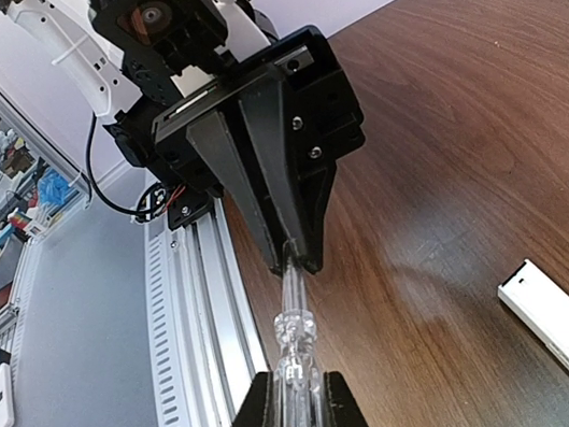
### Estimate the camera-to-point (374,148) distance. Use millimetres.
Depth: 376 millimetres.

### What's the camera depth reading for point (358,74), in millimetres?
Looks like 475 millimetres.

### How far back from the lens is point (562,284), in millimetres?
204 millimetres, roughly.

